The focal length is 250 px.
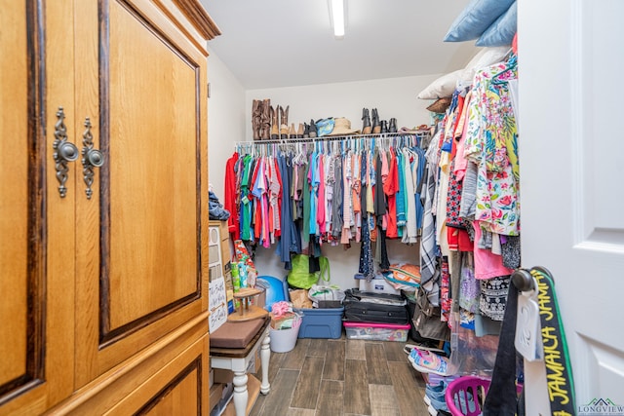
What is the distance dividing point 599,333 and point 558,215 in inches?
8.1

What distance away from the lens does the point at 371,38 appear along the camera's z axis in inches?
80.4

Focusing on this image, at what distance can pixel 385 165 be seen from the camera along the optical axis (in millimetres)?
2232

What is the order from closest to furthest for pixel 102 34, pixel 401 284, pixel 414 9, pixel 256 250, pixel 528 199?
pixel 102 34 < pixel 528 199 < pixel 414 9 < pixel 401 284 < pixel 256 250

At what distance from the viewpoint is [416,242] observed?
2367 mm

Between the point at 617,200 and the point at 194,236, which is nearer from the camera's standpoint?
the point at 617,200

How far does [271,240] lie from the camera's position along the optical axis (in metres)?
2.38

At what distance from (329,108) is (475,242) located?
2.20 m

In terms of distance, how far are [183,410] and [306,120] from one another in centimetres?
266

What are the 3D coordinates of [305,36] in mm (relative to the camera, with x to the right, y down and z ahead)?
(-51, -1369, 2006)

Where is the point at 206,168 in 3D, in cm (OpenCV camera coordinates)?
(-36, -14, 86)

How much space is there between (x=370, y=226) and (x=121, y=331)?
6.46 ft

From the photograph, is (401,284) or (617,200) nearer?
(617,200)

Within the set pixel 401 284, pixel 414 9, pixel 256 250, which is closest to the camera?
pixel 414 9

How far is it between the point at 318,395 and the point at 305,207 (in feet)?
4.61

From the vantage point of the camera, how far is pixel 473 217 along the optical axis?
41.1 inches

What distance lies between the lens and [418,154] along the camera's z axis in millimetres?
2215

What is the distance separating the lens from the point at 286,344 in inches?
83.0

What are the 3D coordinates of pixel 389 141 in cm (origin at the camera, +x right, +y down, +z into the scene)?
(76, -65, 245)

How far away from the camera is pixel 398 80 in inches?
106

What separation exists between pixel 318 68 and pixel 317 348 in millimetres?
2611

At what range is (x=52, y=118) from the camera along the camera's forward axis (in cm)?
40
